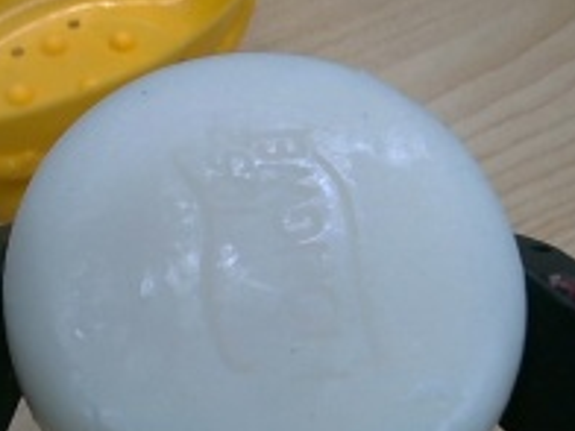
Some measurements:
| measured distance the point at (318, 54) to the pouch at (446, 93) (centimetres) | Not in frame. |
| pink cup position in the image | Not in the image. |
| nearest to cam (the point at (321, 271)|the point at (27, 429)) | point at (321, 271) |
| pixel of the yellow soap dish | (48, 21) |
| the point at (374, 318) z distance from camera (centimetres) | 7.2 |
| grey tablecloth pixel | Not in this picture. |
